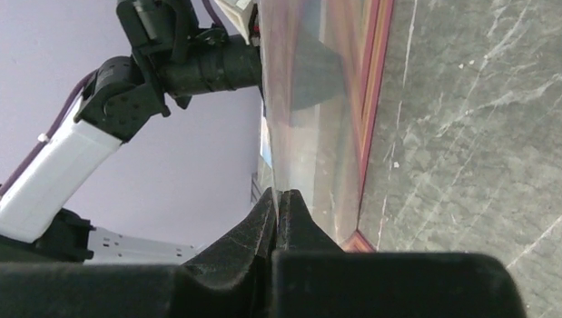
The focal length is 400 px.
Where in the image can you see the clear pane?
[307,66]

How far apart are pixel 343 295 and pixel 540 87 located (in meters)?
0.256

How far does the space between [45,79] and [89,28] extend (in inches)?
4.97

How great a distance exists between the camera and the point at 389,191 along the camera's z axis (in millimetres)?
396

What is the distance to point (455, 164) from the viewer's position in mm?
305

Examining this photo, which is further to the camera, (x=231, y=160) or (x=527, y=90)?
(x=231, y=160)

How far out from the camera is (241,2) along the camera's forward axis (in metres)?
0.340

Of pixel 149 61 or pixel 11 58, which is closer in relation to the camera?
pixel 149 61

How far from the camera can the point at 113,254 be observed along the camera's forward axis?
0.550 m

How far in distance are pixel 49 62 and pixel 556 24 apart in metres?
0.790

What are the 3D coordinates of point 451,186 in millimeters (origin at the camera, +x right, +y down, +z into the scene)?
(138, 22, 312)

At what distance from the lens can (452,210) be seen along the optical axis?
312 millimetres

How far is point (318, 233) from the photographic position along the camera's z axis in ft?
0.314

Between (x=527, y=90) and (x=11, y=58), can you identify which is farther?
(x=11, y=58)

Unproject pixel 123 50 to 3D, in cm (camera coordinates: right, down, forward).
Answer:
(-30.2, -21.0, 76.6)

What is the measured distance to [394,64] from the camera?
37.3 centimetres

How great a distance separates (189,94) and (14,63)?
494mm

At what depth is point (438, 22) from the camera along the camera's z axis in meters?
0.311
